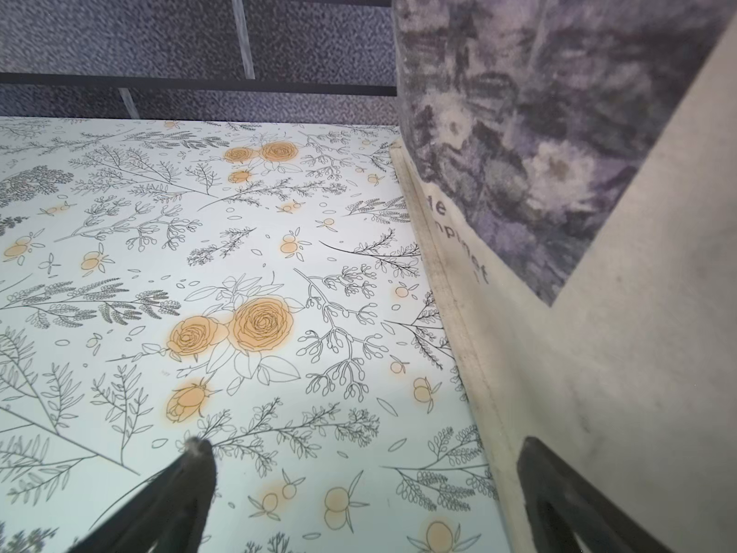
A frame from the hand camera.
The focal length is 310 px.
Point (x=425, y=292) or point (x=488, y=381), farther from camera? Of the pair point (x=425, y=292) and point (x=488, y=381), the one farther out is point (x=425, y=292).
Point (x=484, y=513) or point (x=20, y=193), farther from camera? Of the pair point (x=484, y=513) and point (x=20, y=193), the one farther out is point (x=20, y=193).
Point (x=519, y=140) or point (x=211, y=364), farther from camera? Of the pair point (x=519, y=140) and point (x=211, y=364), the one farther out is point (x=211, y=364).
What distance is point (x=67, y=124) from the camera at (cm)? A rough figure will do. In this image, the depth of point (x=67, y=124) is roughly 33 cm.
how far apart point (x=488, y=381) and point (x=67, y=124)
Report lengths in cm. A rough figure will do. distance from point (x=488, y=381) to point (x=67, y=124) is roughly 48 cm
